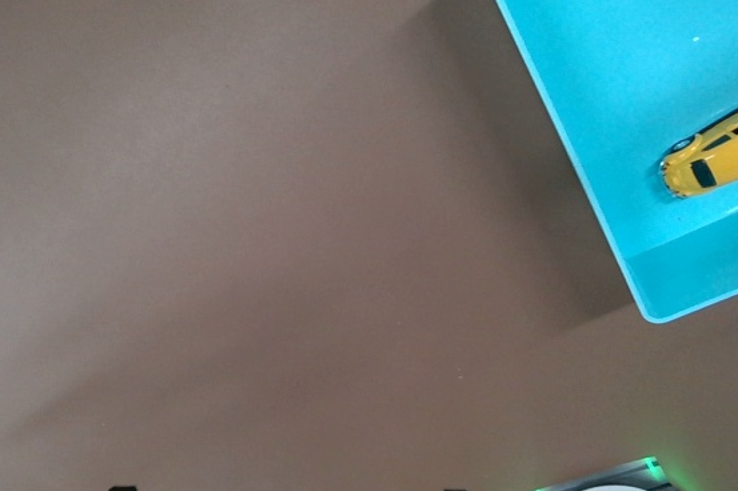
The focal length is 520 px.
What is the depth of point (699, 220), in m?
0.457
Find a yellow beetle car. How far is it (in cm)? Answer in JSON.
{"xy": [707, 160], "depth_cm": 40.1}
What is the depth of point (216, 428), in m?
0.682
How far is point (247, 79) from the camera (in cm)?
46.2
